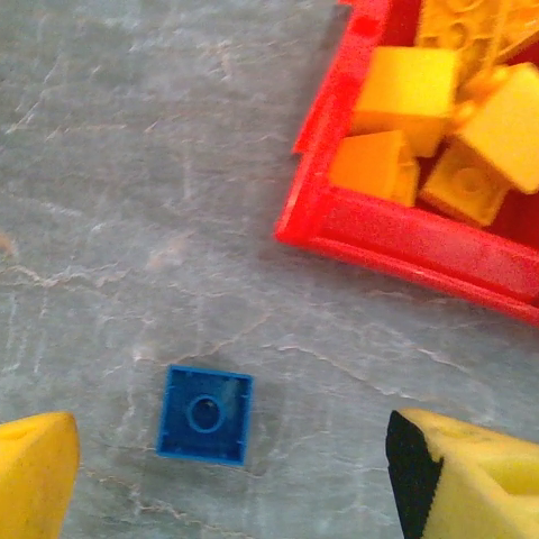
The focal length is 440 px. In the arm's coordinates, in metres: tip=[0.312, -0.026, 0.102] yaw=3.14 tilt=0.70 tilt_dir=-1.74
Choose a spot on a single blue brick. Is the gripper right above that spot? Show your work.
Single blue brick: at (204, 414)
Spot straight below the gripper: (202, 411)
Offset right in the picture ~ 0.001 m
Offset up in the picture ~ -0.001 m
Picture right, in the arm's axes = (cos(yaw), sin(yaw)) = (cos(3.14), sin(3.14)) = (-1.000, 0.002)
Picture up, in the arm's axes = (-sin(yaw), cos(yaw)) = (-0.002, -1.000)
Move = offset right * picture right + offset up * picture up = 0.001 * (-1.000, 0.002) + (-0.001) * (-0.002, -1.000) = (-0.001, 0.001) m
Target = tip + move = (0.312, -0.026) + (-0.001, 0.001) = (0.311, -0.025) m
Distance to move = sqrt((-0.001)**2 + 0.001**2) = 0.001 m
Lined up (within 0.02 m)? 0.001 < 0.02, so yes
